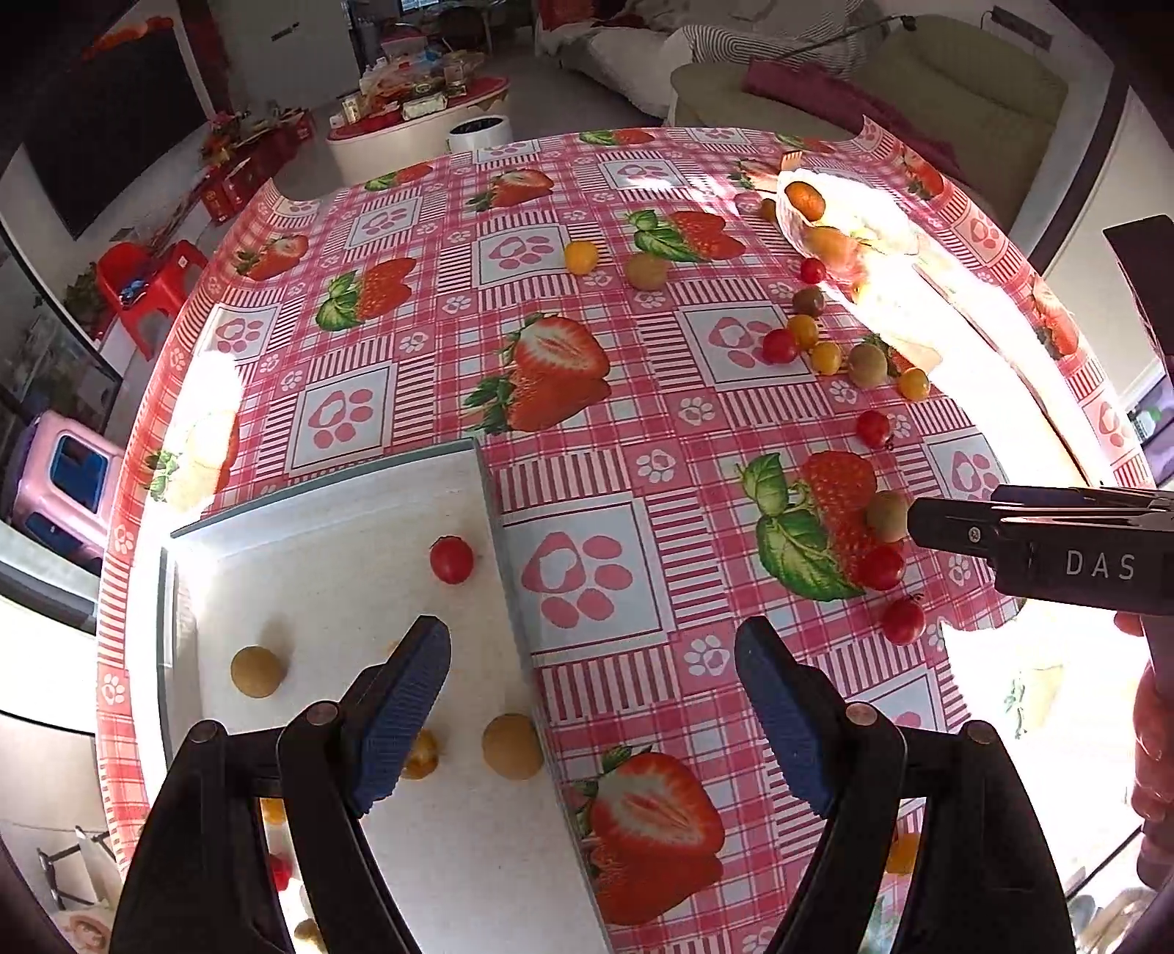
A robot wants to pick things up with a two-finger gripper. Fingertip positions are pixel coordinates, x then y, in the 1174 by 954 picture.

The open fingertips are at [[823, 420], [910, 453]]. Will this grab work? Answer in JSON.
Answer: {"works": true}

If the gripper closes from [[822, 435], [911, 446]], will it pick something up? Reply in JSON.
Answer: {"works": true}

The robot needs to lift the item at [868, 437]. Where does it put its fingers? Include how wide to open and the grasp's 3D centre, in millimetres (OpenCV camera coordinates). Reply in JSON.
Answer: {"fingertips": [[840, 409], [897, 465]], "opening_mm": 46, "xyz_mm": [156, -36, 219]}

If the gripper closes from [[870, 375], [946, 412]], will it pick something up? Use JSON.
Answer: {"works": false, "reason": "blocked"}

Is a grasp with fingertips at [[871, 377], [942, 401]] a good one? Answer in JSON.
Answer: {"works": false, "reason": "blocked"}

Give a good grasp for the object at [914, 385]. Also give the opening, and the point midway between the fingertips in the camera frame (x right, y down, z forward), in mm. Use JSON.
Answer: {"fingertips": [[886, 368], [933, 414]], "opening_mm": 43, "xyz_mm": [204, -71, 232]}

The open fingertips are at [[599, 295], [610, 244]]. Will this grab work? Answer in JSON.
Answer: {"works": false, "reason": "slips"}

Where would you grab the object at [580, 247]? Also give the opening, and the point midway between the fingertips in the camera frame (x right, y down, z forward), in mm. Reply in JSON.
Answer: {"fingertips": [[555, 274], [604, 255]], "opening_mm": 39, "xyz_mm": [-8, -163, 281]}

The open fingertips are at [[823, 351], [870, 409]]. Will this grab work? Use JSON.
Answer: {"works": false, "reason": "slips"}

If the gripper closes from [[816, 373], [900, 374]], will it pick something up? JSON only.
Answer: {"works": false, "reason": "blocked"}

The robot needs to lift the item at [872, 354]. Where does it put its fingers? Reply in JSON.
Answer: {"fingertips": [[847, 348], [875, 404]]}

